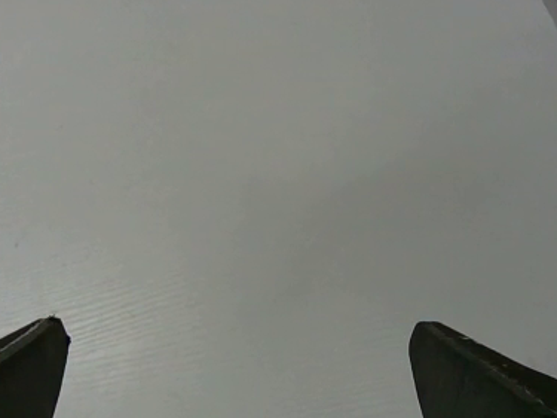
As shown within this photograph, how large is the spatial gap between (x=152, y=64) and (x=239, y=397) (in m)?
0.239

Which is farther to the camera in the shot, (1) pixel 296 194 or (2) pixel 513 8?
(2) pixel 513 8

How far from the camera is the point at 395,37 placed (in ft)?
1.374

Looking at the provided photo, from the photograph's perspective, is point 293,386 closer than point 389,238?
Yes

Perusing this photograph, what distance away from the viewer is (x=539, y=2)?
1.400 ft

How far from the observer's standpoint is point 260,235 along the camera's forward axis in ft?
1.191

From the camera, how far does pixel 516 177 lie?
0.373 m

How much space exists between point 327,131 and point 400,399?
0.569 feet

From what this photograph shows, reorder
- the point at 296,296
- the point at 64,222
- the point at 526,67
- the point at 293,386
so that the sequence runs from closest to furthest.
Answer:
the point at 293,386 → the point at 296,296 → the point at 64,222 → the point at 526,67

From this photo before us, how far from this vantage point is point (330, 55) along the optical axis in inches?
16.34

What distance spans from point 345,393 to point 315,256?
0.270 feet

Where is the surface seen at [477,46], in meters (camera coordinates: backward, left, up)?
(-0.413, -0.134, 0.108)

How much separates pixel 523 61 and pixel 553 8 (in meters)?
0.051

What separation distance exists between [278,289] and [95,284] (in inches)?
4.45

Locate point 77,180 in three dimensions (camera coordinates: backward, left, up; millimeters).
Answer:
(-382, 133, 19)

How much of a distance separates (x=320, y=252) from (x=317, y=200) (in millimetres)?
35

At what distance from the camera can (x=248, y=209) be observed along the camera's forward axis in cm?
37.0

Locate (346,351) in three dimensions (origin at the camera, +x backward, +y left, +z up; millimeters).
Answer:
(-333, -39, -82)

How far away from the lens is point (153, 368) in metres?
0.332

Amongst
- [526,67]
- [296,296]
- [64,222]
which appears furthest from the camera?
[526,67]

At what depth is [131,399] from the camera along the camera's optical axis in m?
0.325

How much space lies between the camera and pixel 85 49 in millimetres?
426

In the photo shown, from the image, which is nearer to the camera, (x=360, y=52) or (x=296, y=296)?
(x=296, y=296)
